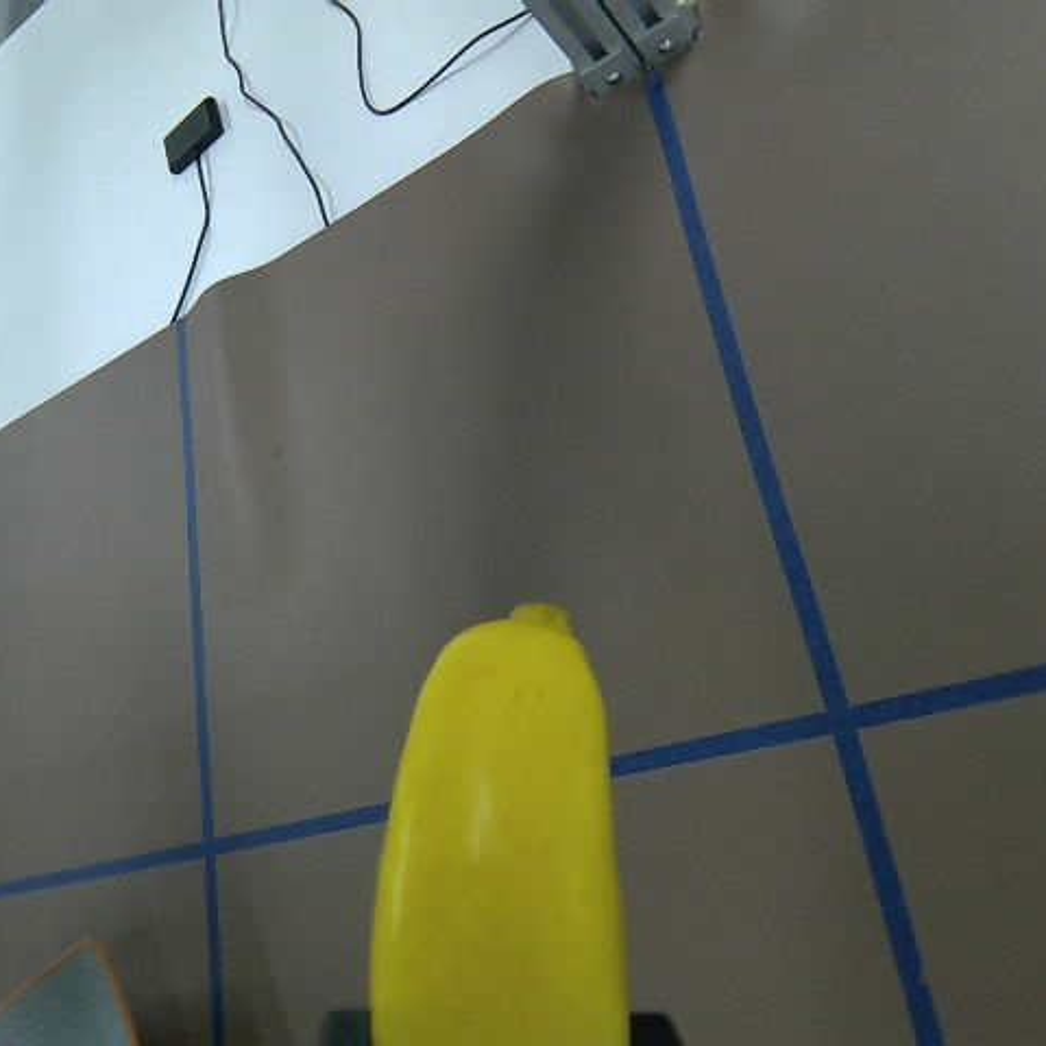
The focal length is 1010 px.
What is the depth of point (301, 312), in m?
0.707
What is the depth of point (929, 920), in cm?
40.0
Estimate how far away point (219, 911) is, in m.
0.631
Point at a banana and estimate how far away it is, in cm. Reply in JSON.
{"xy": [500, 946], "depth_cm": 13.5}
